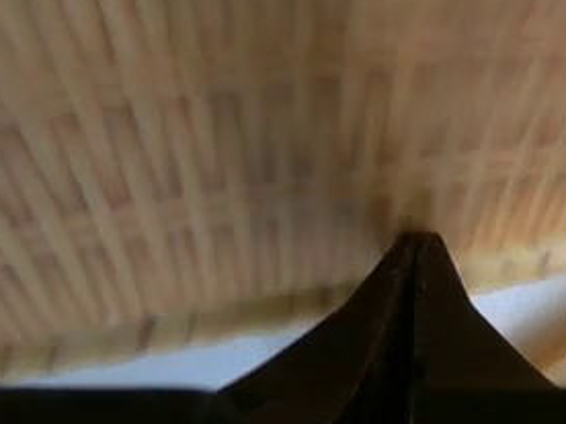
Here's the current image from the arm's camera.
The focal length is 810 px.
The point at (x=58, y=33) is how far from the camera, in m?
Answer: 0.119 m
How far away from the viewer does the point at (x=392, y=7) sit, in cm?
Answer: 12.2 cm
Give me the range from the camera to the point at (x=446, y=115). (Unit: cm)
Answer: 13.9 cm
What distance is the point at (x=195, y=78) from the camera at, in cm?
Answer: 12.6 cm
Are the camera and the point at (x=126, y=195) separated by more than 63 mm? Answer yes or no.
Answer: Yes
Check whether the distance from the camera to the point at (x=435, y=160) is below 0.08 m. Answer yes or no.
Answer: No
